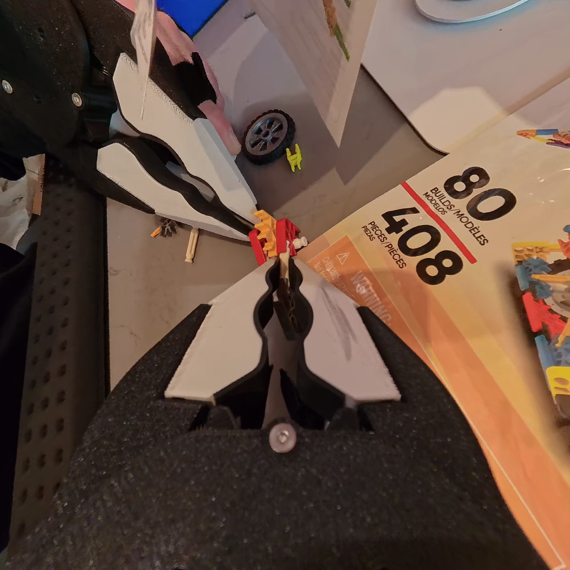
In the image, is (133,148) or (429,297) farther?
(133,148)

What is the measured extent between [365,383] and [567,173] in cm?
13.6

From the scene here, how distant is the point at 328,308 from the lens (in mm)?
94

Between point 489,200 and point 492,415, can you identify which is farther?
point 489,200

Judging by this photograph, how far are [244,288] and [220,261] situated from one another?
0.298 ft

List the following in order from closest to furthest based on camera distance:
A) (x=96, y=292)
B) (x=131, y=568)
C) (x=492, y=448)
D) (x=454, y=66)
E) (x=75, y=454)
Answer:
1. (x=131, y=568)
2. (x=492, y=448)
3. (x=454, y=66)
4. (x=75, y=454)
5. (x=96, y=292)

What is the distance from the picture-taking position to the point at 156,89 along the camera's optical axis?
0.114m

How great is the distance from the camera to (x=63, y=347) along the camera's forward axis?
8.50 inches

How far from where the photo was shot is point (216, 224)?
14.4cm

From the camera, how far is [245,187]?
0.138 meters

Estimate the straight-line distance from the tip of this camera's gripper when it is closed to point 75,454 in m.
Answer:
0.216

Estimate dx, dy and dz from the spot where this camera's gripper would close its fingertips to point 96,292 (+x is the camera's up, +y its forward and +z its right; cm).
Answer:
(-2.2, 8.0, -18.4)

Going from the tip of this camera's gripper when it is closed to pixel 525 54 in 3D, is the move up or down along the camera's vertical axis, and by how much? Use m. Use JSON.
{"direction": "up", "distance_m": 0.107}

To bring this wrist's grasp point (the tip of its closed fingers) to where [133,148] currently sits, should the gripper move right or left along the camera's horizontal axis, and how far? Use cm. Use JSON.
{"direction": "left", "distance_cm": 8.6}

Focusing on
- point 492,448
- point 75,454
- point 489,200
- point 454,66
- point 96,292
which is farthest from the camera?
point 96,292

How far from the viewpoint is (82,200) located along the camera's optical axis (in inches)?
10.53

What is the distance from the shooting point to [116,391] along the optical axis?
0.210ft

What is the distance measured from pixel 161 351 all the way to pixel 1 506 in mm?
316

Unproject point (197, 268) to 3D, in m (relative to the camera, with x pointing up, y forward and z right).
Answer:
(0.013, 0.196, -0.072)

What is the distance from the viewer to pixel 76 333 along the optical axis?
0.700 feet

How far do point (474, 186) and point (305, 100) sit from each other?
0.141 meters

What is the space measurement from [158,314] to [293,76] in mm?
229

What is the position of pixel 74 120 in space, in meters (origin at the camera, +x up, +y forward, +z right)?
(0.088, 0.127, -0.112)

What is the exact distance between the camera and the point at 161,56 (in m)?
0.110

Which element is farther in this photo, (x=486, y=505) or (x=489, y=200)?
(x=489, y=200)

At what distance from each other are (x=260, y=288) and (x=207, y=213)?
0.069m

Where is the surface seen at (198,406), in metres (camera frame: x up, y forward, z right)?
(-0.031, 0.061, -0.022)
